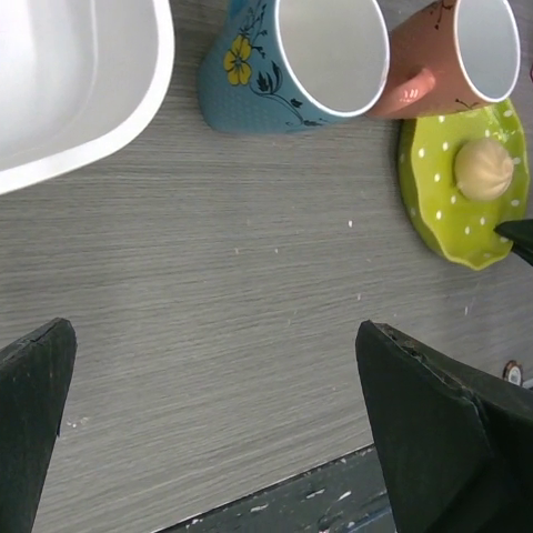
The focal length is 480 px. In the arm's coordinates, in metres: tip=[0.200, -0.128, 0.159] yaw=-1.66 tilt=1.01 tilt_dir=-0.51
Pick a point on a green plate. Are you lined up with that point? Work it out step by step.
Green plate: pixel (455, 222)
Spot straight below the gripper: (82, 301)
Gap right in the image ~ 0.352 m
Gap up in the image ~ 0.066 m
Image right, in the arm's axes = (cos(yaw), sin(yaw)) = (cos(-1.66), sin(-1.66)) = (-0.089, -0.996)
Image up, in the arm's axes = (-sin(yaw), cos(yaw)) = (0.996, -0.089)
Move = gap right * image right + gap up * image up = 0.352 * (-0.089, -0.996) + 0.066 * (0.996, -0.089) = (0.034, -0.356) m
Target = tip + move = (0.200, -0.128) + (0.034, -0.356) = (0.234, -0.484) m
Distance to move = sqrt(0.034**2 + (-0.356)**2) = 0.358 m
Lined up (within 0.02 m)? 0.358 >= 0.02, so no
